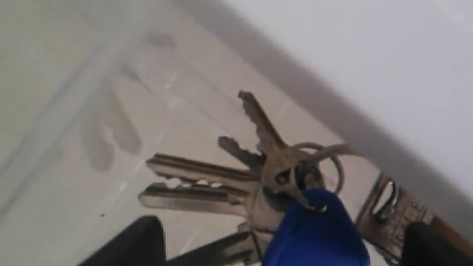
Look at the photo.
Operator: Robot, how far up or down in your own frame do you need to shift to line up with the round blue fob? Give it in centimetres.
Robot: Down 0.8 cm.
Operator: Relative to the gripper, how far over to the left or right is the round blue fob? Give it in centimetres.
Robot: Right 0.7 cm.
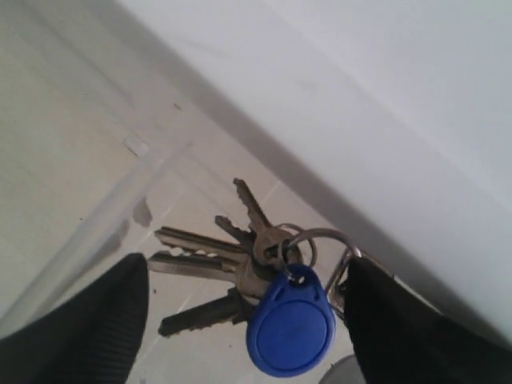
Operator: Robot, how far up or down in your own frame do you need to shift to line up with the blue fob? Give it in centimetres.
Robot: Down 1.2 cm.
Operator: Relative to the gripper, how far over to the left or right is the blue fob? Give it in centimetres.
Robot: Right 1.2 cm.
